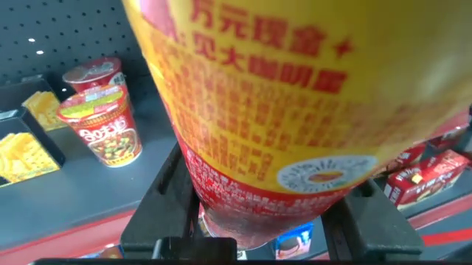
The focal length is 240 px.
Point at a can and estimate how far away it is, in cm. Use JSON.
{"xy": [94, 111], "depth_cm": 31.6}
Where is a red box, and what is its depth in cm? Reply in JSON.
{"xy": [410, 188], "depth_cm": 64.4}
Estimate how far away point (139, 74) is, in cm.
52.8
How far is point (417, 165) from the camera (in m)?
0.692
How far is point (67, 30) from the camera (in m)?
0.429
